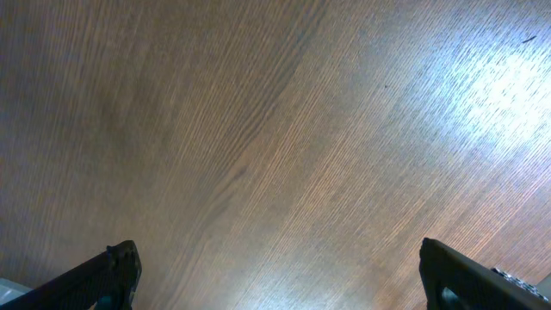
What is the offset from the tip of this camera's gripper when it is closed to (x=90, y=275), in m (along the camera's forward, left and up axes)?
(-0.021, 0.049, 0.002)

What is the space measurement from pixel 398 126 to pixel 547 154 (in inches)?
6.16

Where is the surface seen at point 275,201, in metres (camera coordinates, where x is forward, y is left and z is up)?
(0.312, -0.002, -0.054)

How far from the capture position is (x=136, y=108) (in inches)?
11.14

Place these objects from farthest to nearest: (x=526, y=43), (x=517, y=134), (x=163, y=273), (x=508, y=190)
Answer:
(x=163, y=273), (x=508, y=190), (x=517, y=134), (x=526, y=43)

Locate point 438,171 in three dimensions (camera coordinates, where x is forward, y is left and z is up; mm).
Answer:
(292, -174, -19)

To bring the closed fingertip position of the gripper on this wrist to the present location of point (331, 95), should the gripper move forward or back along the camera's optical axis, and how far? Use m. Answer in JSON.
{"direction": "forward", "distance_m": 0.175}

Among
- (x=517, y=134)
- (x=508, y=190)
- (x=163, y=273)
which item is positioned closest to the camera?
(x=517, y=134)

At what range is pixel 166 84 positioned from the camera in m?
0.273

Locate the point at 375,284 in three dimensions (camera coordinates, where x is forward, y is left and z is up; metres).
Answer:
(0.347, -0.128, -0.163)

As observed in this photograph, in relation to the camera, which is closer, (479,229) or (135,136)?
(135,136)

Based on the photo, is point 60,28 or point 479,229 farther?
point 479,229

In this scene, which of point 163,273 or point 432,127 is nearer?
point 432,127

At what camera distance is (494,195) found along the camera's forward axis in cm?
29.8

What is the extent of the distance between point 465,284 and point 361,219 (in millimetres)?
255

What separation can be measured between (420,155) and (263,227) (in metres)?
0.187

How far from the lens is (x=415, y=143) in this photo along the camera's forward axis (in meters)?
0.282

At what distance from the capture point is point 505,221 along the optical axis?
309 mm

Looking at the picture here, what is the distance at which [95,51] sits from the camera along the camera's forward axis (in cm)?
26.5

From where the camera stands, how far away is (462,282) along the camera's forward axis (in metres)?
0.070

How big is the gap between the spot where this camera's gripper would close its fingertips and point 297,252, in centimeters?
25.6

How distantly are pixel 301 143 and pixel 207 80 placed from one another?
4.40 inches

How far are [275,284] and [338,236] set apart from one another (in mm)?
105

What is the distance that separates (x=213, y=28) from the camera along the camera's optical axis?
254 mm

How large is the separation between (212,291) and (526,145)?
39.3 centimetres

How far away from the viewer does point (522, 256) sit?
324mm

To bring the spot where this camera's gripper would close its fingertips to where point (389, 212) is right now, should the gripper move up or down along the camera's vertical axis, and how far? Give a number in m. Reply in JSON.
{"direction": "down", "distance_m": 0.030}
